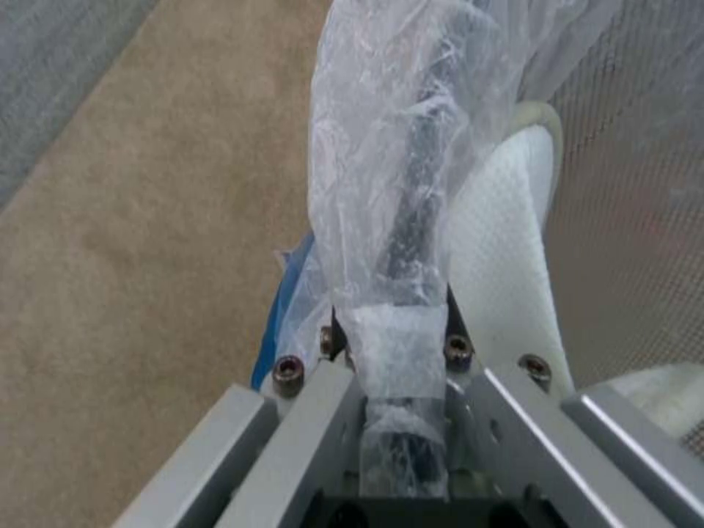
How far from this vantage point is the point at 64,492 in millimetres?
329

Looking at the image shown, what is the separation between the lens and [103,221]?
443 mm

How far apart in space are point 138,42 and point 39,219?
276mm

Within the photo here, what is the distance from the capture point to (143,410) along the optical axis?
36.4cm

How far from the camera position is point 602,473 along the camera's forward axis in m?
0.063

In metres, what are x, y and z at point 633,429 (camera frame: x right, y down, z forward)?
(0.055, 0.024, 0.070)

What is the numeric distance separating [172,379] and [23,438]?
137mm

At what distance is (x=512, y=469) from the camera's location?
79 mm

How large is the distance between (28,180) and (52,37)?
0.229 m

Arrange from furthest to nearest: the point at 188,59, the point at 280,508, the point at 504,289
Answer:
the point at 188,59 > the point at 504,289 > the point at 280,508

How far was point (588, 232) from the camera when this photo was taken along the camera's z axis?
208mm

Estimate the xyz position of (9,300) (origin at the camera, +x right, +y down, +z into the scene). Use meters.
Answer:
(-0.386, 0.028, 0.392)

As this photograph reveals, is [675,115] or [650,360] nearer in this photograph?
[675,115]

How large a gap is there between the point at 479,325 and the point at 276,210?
0.363m

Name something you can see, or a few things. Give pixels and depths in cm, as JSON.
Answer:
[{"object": "quilted white slipper", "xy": [505, 250], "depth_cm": 15.3}]

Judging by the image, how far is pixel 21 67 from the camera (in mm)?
531

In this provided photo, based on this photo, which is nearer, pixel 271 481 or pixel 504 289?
pixel 271 481

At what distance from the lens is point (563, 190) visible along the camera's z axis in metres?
0.205
